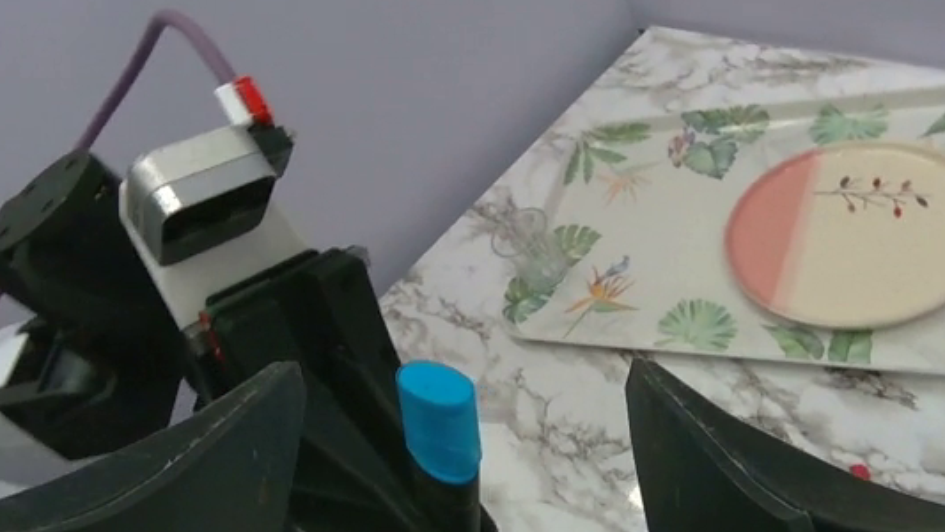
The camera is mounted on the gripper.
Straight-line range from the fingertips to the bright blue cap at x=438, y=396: 5.2 centimetres.
